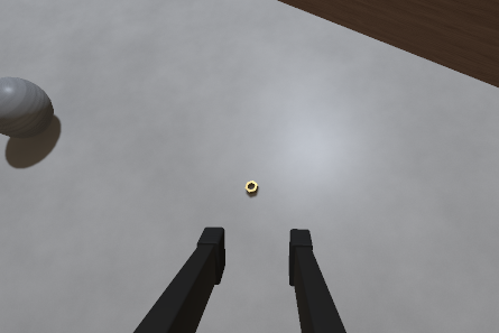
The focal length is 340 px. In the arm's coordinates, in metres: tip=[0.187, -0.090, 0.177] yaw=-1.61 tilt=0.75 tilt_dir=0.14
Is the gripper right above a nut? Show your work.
Nut: at (250, 184)
Spot straight below the gripper: (279, 275)
Error right in the image ≈ -0.026 m
Error up in the image ≈ 0.077 m
Image right, in the arm's axes = (cos(yaw), sin(yaw)) = (cos(-1.61), sin(-1.61)) = (-0.039, -0.999)
Image up, in the arm's axes = (-sin(yaw), cos(yaw)) = (0.999, -0.039)
Move = error right · image right + error up · image up = -0.026 · (-0.039, -0.999) + 0.077 · (0.999, -0.039) = (0.078, 0.023) m
Target = tip + move = (0.187, -0.090) + (0.078, 0.023) = (0.265, -0.067) m
Length of the move = √(0.078² + 0.023²) = 0.081 m
Lined up (within 0.02 m)? 0.081 ≥ 0.02, so no
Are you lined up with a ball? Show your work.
Ball: at (24, 108)
Spot straight below the gripper: (279, 275)
Error right in the image ≈ -0.230 m
Error up in the image ≈ 0.143 m
Image right, in the arm's axes = (cos(yaw), sin(yaw)) = (cos(-1.61), sin(-1.61)) = (-0.039, -0.999)
Image up, in the arm's axes = (-sin(yaw), cos(yaw)) = (0.999, -0.039)
Move = error right · image right + error up · image up = -0.230 · (-0.039, -0.999) + 0.143 · (0.999, -0.039) = (0.152, 0.224) m
Target = tip + move = (0.187, -0.090) + (0.152, 0.224) = (0.339, 0.134) m
Length of the move = √(0.152² + 0.224²) = 0.271 m
Lined up (within 0.02 m)? 0.271 ≥ 0.02, so no
